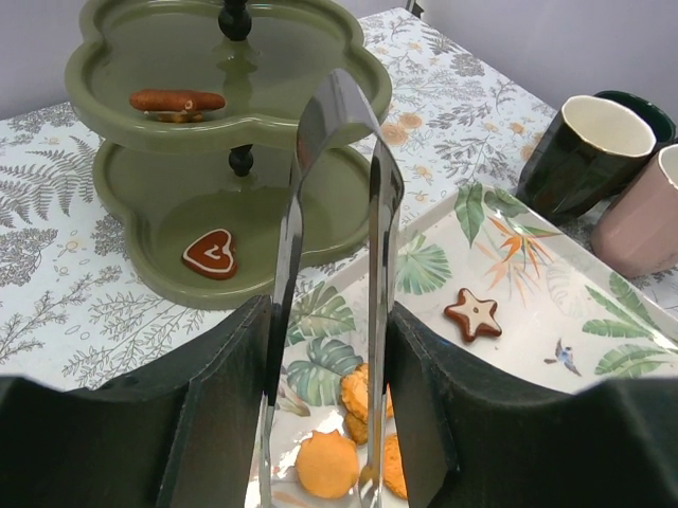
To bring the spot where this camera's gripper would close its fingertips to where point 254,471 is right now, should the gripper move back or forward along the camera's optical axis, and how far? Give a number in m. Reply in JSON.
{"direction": "forward", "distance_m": 0.122}

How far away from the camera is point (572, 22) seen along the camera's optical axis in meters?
0.547

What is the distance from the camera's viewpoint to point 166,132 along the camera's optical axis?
0.231m

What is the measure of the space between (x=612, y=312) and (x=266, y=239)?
1.075 ft

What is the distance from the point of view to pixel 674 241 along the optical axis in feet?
1.149

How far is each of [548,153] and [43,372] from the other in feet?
1.500

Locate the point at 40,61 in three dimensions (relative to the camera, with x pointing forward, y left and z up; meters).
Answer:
(0.424, 0.299, 0.202)

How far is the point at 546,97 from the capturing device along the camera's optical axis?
2.004 ft

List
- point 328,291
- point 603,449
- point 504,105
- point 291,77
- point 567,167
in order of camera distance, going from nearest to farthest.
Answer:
1. point 603,449
2. point 291,77
3. point 328,291
4. point 567,167
5. point 504,105

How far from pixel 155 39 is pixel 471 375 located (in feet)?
1.098

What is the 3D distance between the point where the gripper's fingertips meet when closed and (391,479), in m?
0.181

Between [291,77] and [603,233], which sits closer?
[291,77]

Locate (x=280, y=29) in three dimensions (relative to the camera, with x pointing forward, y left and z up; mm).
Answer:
(346, 42, 192)

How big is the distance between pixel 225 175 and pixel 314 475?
0.287 meters

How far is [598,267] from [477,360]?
380 mm

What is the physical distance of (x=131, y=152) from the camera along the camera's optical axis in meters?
0.420

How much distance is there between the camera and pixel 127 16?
0.325 metres

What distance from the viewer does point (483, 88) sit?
0.579m

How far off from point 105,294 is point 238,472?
286mm

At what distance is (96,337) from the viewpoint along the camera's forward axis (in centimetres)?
31.6

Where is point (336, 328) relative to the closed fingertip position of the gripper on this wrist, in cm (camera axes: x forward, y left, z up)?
(18.8, -0.6, -3.9)

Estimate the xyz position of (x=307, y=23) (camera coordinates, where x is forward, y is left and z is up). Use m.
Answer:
(0.360, 0.020, 0.204)

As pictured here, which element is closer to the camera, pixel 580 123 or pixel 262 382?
pixel 262 382

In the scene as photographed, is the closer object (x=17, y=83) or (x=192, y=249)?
(x=192, y=249)

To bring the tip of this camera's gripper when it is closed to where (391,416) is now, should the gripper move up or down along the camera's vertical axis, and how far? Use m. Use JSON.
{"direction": "down", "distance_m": 0.092}

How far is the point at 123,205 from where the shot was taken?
37.0 cm

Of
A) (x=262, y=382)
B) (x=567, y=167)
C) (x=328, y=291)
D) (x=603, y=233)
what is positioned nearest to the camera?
(x=262, y=382)
